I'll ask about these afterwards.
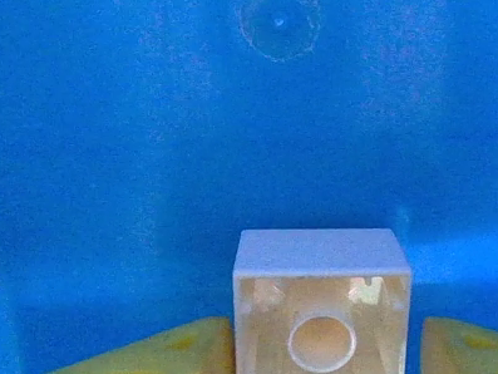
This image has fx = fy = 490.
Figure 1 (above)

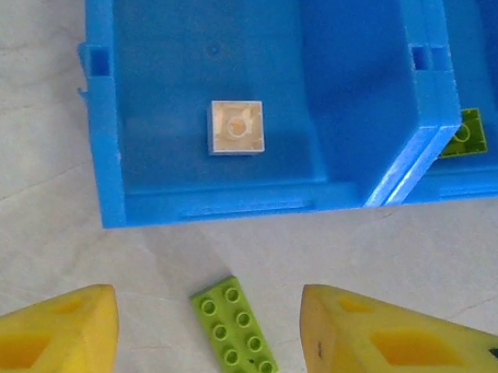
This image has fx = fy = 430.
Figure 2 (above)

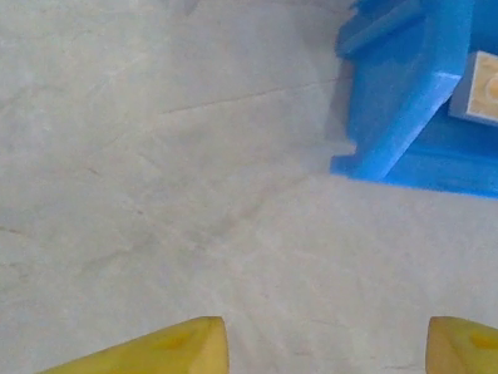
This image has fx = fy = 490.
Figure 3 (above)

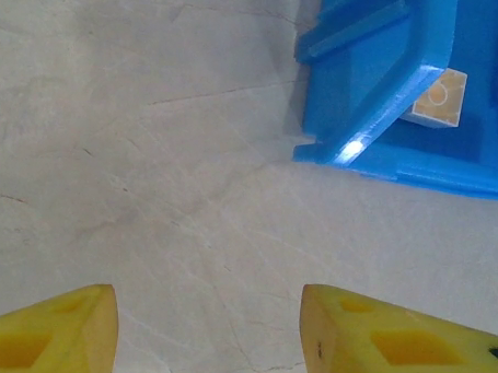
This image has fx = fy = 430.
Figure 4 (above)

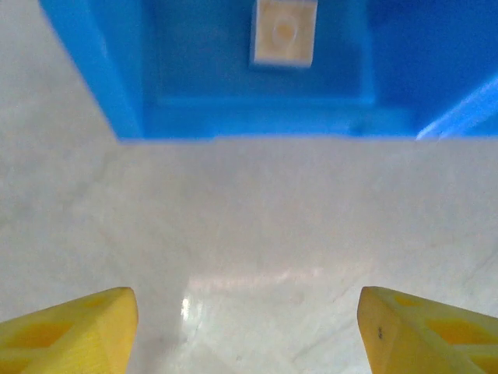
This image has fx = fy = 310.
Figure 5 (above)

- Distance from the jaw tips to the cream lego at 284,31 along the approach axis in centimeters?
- 11.1 cm.
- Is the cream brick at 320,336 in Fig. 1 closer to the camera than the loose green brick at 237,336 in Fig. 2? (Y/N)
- Y.
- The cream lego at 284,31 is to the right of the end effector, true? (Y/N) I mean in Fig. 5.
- Y.
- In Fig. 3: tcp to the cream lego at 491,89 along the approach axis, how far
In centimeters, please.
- 16.9 cm.
